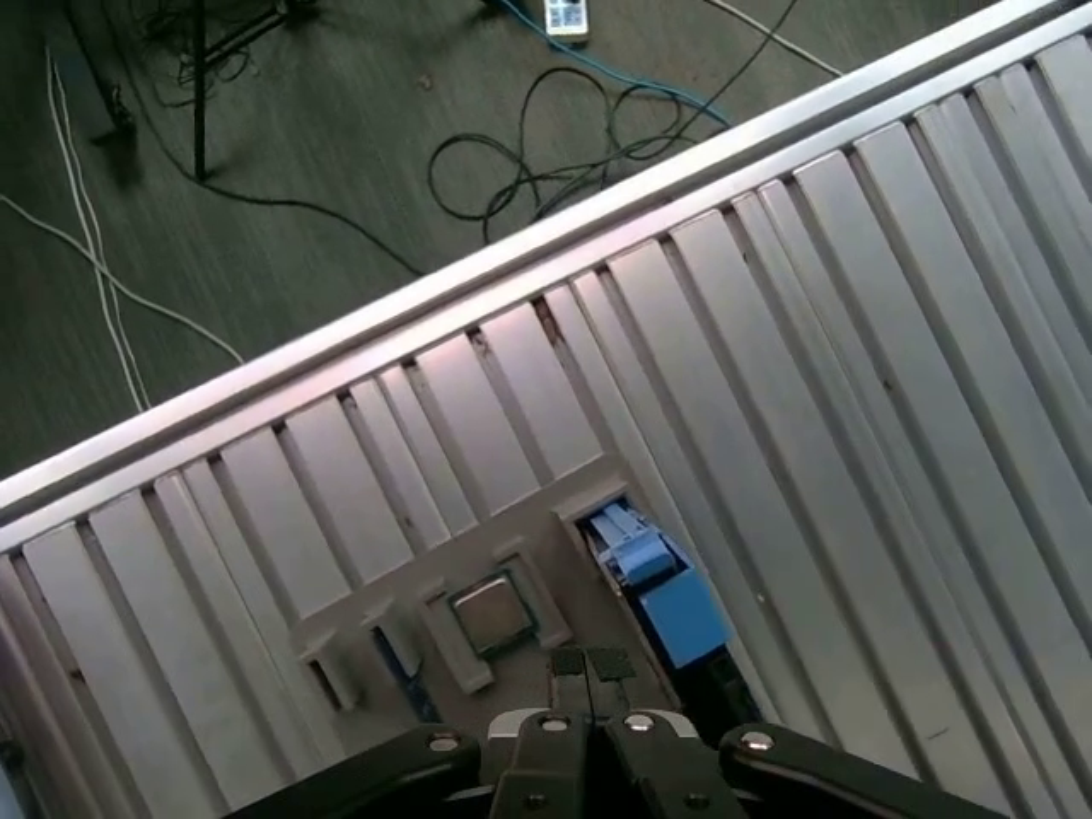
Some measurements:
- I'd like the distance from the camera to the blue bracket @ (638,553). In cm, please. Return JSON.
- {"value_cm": 21.9}
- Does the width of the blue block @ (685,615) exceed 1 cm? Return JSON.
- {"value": true}
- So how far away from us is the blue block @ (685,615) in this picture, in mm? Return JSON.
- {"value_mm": 217}
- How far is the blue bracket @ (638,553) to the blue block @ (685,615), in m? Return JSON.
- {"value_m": 0.025}
